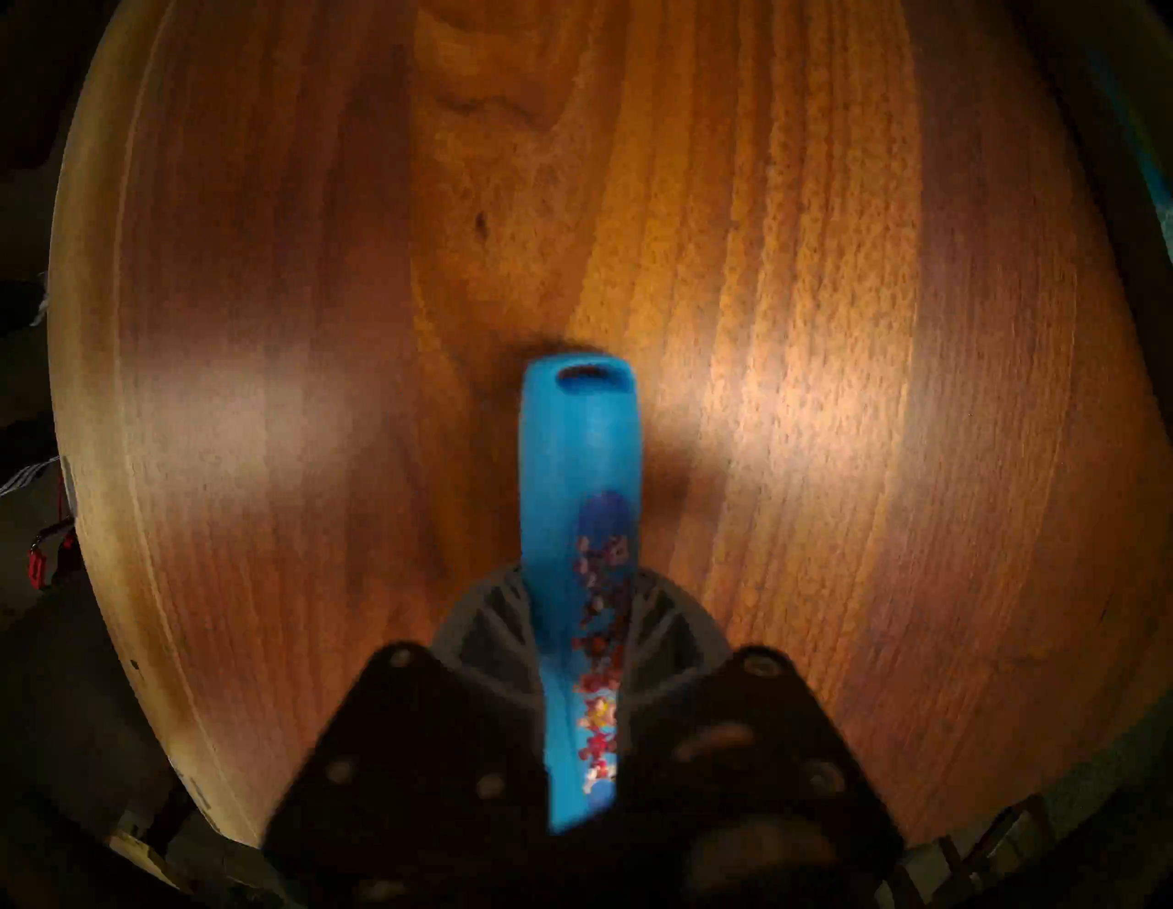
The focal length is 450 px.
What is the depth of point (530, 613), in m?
0.099
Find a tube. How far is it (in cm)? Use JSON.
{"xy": [579, 458], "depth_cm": 8.4}
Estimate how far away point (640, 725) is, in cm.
6.4
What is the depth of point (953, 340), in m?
0.105
